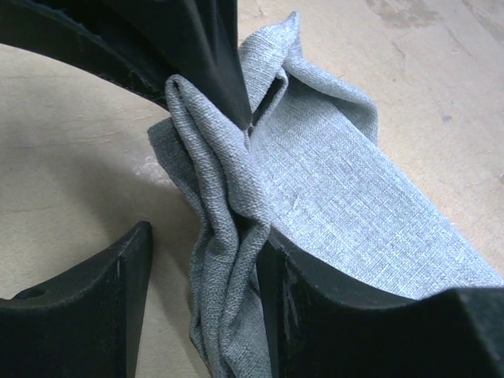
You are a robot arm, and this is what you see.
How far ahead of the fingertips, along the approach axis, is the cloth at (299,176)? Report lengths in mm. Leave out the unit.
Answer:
34
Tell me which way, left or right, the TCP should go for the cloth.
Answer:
right
